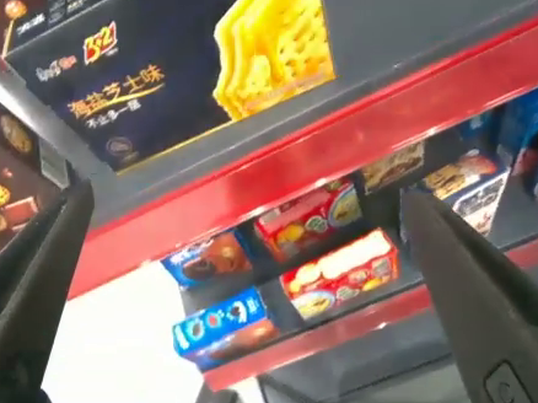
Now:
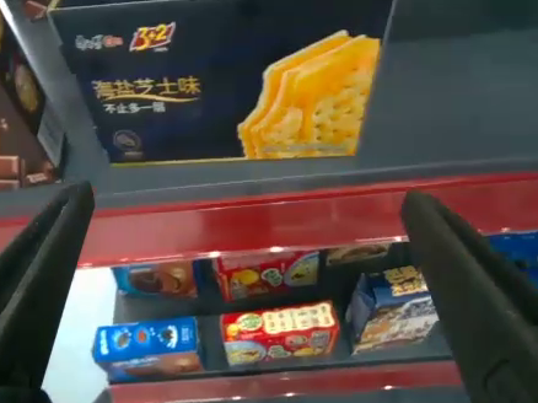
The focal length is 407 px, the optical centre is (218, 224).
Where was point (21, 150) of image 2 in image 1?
[31, 189]
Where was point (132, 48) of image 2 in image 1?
[87, 61]
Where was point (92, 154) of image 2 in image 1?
[96, 170]
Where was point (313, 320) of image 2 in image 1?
[369, 251]
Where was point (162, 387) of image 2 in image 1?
[251, 360]
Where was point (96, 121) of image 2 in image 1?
[85, 139]
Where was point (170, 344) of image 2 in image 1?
[241, 319]
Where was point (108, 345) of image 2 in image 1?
[186, 339]
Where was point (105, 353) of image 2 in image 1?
[186, 346]
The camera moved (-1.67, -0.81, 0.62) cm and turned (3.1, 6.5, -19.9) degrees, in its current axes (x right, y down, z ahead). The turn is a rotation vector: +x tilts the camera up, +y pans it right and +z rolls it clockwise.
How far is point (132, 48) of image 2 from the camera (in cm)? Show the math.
Match in image 1: (87, 61)
Lens distortion: small
Without the rotation = (87, 61) rotated by (-3.1, -6.5, 19.9) degrees = (100, 38)
Shift in x = 100 - 132 = -32 px
Pixels from centre = 100 - 218 = -118 px
Depth = (focal length * move right - pixels from centre * move ahead) / shift = (407 * (-1.67) - (-118) * 0.62) / (-32) = (-679.69 - (-73.16)) / (-32) = -606.53 / (-32) = 19.0 cm
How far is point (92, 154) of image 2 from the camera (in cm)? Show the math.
Match in image 1: (96, 170)
Lens distortion: small
Without the rotation = (96, 170) rotated by (-3.1, -6.5, 19.9) degrees = (69, 143)
Shift in x = 69 - 92 = -23 px
Pixels from centre = 69 - 218 = -149 px
Depth = (focal length * move right - pixels from centre * move ahead) / shift = (407 * (-1.67) - (-149) * 0.62) / (-23) = (-679.69 - (-92.38)) / (-23) = -587.31 / (-23) = 25.5 cm
